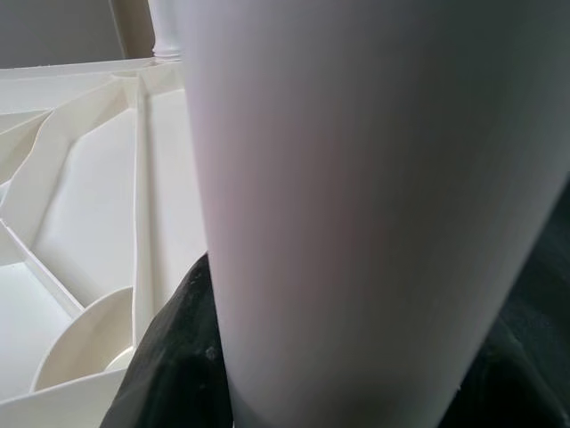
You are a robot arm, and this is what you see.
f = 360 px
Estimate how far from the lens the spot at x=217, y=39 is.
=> Roughly 4.2 cm from the viewpoint.
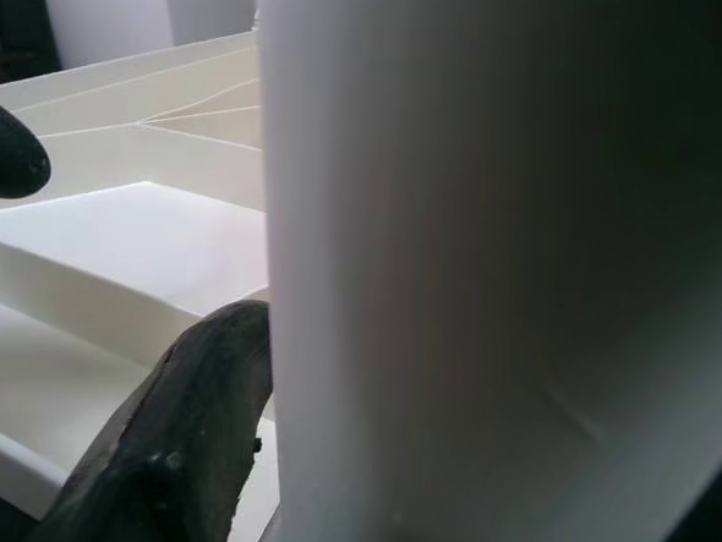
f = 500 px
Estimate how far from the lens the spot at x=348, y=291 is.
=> Roughly 6.1 cm from the viewpoint.
